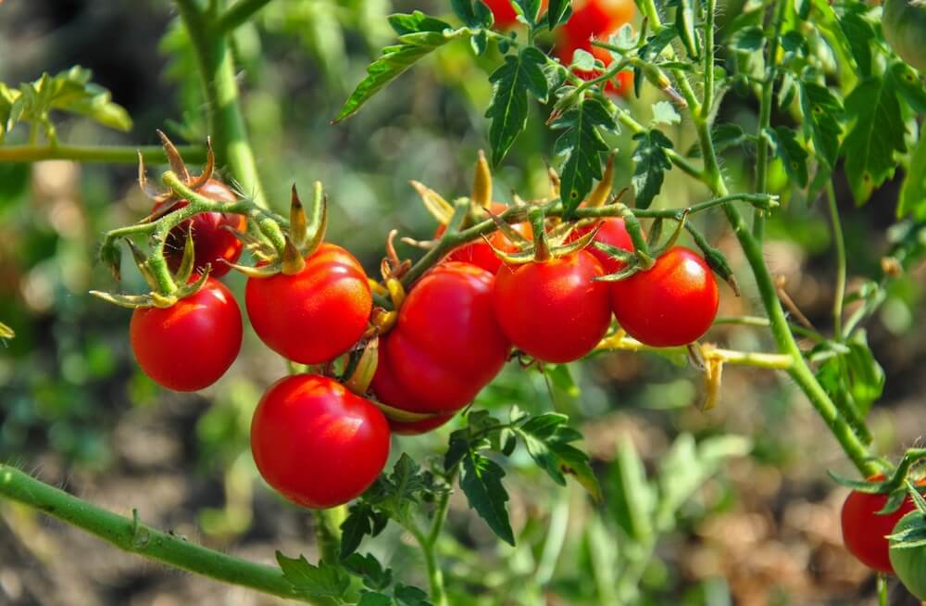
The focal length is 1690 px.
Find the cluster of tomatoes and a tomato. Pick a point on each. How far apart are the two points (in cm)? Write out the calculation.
Cluster of tomatoes: at (413, 346), depth ≈ 49.2 cm
Tomato: at (441, 345), depth ≈ 48.4 cm
Gap across the image ≈ 0.8 cm
Depth gap = 49.2 - 48.4 = 0.8 cm
Straight-line distance = √(gap across the image² + depth gap²) = √(0.8² + 0.8²) = 1.1 cm
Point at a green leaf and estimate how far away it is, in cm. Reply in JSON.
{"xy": [872, 136], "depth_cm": 53.3}
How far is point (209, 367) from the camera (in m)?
0.479
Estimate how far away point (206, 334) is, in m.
0.476
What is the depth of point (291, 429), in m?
0.477
